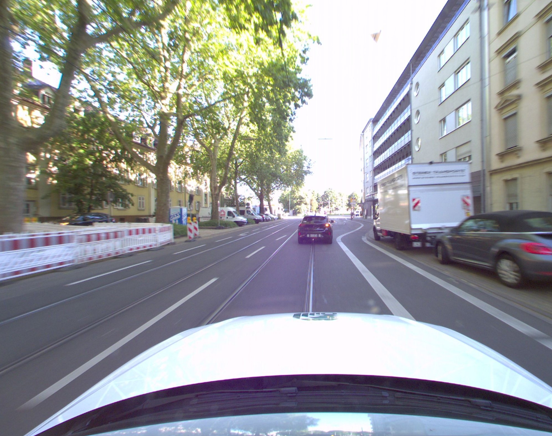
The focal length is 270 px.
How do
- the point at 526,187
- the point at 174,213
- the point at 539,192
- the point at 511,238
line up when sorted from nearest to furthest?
1. the point at 511,238
2. the point at 539,192
3. the point at 526,187
4. the point at 174,213

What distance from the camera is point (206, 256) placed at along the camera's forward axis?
401 inches

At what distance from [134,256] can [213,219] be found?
19959mm

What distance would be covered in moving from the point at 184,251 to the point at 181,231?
838cm

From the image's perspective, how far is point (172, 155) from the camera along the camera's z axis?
65.5ft

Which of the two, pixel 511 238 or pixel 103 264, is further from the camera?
pixel 103 264

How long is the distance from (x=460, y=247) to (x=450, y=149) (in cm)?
1625

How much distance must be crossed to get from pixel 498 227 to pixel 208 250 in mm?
10294

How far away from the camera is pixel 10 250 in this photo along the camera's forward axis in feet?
24.6

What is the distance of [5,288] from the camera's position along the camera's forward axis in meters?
7.07

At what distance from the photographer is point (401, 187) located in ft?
30.3

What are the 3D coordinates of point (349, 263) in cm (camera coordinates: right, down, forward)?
(222, 134, 784)

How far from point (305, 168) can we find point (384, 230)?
4880cm

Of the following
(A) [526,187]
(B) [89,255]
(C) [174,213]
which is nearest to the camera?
(B) [89,255]

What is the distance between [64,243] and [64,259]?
18.1 inches

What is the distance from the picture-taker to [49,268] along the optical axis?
27.8ft

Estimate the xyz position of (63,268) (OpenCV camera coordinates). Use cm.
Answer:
(-610, 143, 889)

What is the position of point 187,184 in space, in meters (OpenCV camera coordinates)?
(-15.16, -6.02, 50.29)

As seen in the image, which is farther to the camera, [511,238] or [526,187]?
[526,187]

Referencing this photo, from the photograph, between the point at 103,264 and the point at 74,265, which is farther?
the point at 103,264

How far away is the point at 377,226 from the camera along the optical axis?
14.0 meters

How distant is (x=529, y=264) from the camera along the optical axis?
4.33 meters

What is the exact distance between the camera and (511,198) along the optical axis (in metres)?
12.9
